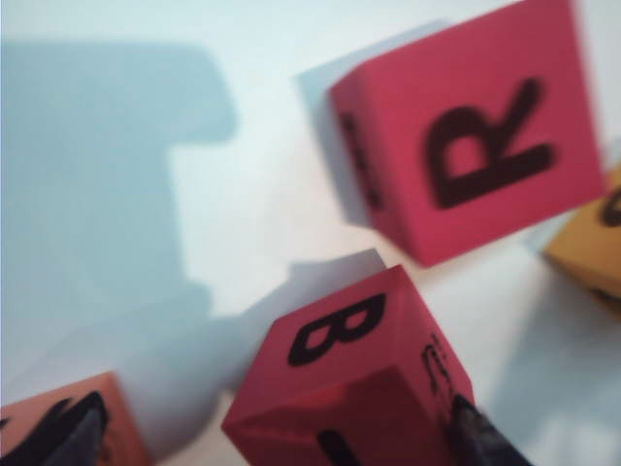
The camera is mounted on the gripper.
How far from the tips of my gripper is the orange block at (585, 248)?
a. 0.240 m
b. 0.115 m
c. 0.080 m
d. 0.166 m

b

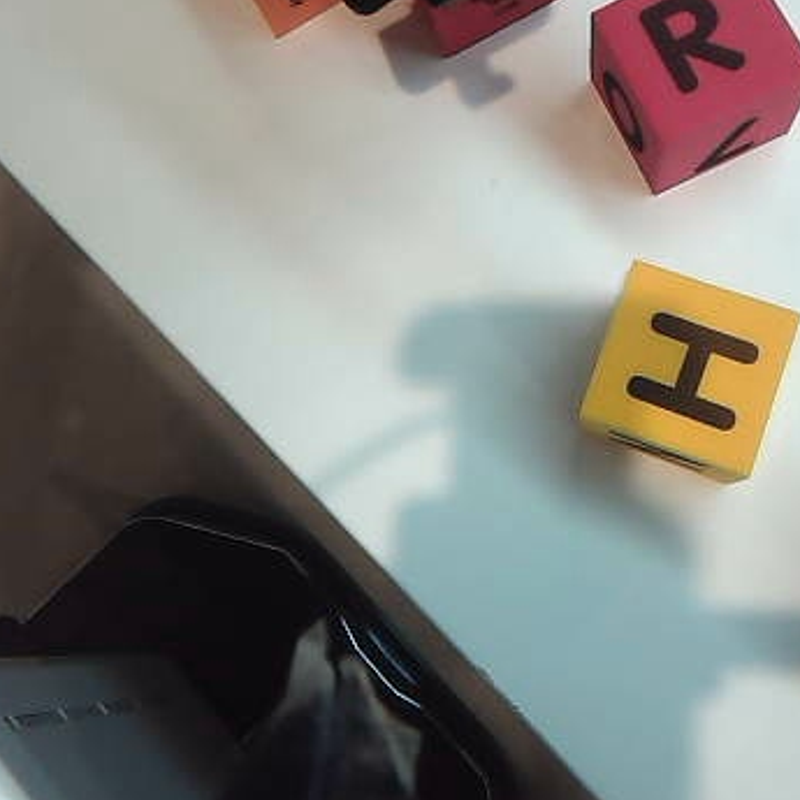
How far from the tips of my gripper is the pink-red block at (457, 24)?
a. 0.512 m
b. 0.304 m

b

